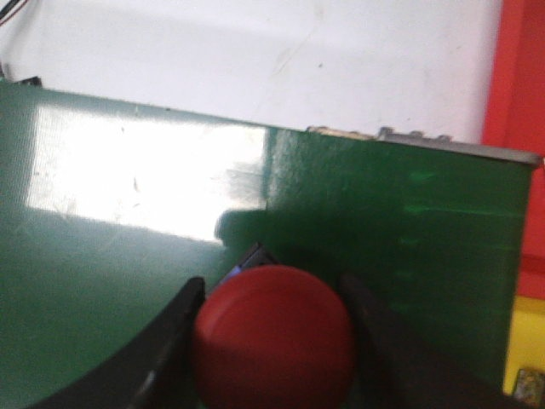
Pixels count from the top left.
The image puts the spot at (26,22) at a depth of twenty-seven centimetres.
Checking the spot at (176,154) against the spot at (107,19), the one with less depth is the spot at (176,154).
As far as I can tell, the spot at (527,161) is twenty centimetres from the camera.
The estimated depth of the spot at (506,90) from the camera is twenty-four centimetres.
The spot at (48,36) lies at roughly twenty-seven centimetres from the camera.
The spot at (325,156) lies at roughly twenty centimetres from the camera.
